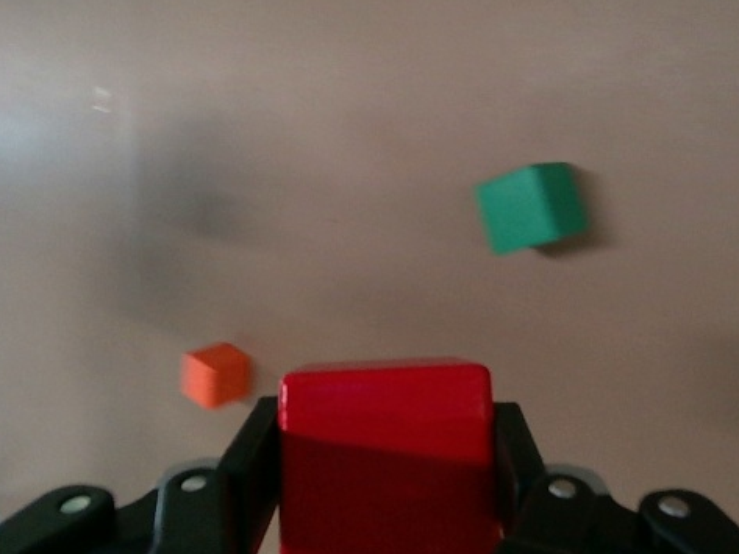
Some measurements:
Prompt: Hey, how wide's the orange cube located at <216, 375> in m?
Response: 0.083

Prompt: whats closer to the camera the orange cube located at <216, 375> or the red block located at <385, 453>
Response: red block

